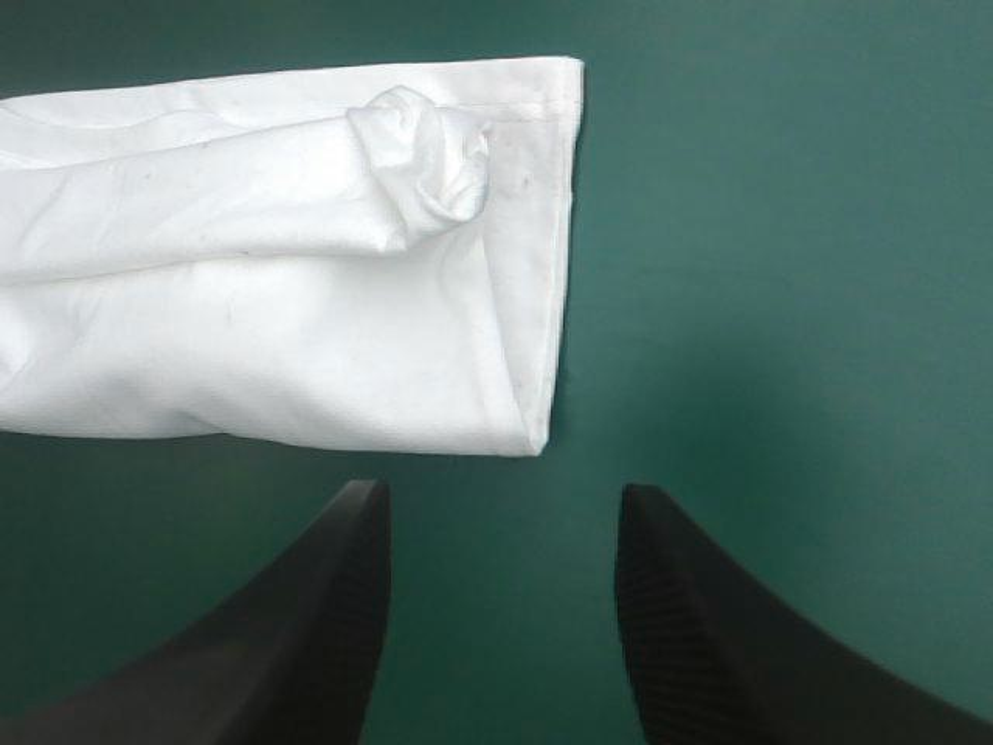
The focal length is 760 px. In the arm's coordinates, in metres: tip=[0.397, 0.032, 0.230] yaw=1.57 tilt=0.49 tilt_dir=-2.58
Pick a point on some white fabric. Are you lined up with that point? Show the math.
White fabric: pixel (312, 256)
Where the gripper would land: (616, 452)
Offset right in the picture ≈ -0.098 m
Offset up in the picture ≈ 0.066 m
Picture right, in the arm's axes = (cos(yaw), sin(yaw)) = (cos(1.57), sin(1.57)) = (0.001, 1.000)
Picture up, in the arm's axes = (-sin(yaw), cos(yaw)) = (-1.000, 0.001)
Move = offset right × picture right + offset up × picture up = -0.098 × (0.001, 1.000) + 0.066 × (-1.000, 0.001) = (-0.066, -0.098) m
Goal = tip + move = (0.397, 0.032) + (-0.066, -0.098) = (0.331, -0.066) m
Length of the move = √((-0.066)² + (-0.098)²) = 0.118 m
Lined up (within 0.02 m)? 0.118 ≥ 0.02, so no
